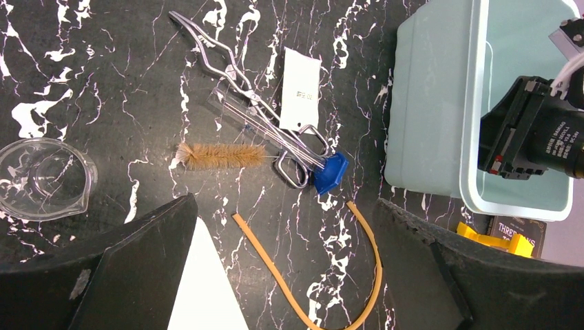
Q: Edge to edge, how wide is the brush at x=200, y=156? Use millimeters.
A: 25 mm.
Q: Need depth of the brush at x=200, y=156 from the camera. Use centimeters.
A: 29.1 cm.
